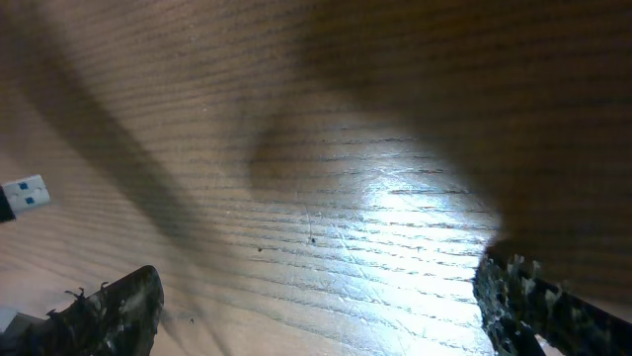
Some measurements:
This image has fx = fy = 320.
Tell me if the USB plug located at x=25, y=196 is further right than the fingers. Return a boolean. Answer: false
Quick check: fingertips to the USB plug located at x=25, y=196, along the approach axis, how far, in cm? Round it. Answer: 5 centimeters
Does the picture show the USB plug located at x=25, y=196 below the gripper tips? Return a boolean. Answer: false
